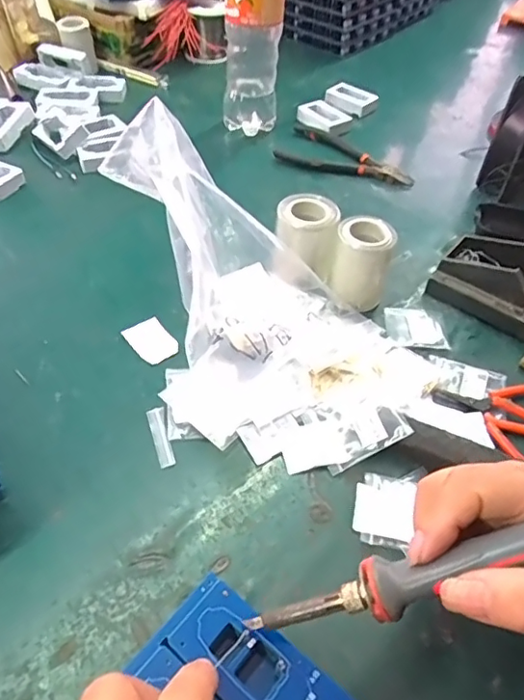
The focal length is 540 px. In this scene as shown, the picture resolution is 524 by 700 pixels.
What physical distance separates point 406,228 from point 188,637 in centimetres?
41.5

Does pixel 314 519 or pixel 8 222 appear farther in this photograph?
pixel 8 222

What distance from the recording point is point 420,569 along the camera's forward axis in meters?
0.240

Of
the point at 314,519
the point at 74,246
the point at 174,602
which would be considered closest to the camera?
the point at 174,602

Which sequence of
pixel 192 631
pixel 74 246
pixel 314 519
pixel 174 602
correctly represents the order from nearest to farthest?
1. pixel 192 631
2. pixel 174 602
3. pixel 314 519
4. pixel 74 246

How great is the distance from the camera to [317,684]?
261 mm

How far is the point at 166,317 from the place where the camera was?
1.440 ft

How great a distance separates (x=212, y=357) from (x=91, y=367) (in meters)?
0.090

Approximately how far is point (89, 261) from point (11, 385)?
0.146 metres

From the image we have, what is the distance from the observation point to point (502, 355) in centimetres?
44.2

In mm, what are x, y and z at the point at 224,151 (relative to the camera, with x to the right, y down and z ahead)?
(-45, -241, 665)

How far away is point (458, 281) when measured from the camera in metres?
0.468

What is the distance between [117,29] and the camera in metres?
0.703

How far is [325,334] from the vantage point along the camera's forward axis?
1.374 ft

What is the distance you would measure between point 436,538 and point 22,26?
78.2 cm

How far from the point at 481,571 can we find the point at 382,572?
4.2cm

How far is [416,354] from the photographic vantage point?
43.1 cm

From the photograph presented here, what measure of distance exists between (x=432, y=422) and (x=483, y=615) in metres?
0.169

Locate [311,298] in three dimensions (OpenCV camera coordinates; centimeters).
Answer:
(4.2, -4.3, 46.0)

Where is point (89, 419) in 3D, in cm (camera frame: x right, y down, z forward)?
(-11.8, 4.8, 37.3)

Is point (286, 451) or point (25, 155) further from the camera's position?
point (25, 155)

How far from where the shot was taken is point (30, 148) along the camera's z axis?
1.938 ft

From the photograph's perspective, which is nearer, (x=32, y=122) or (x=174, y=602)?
(x=174, y=602)
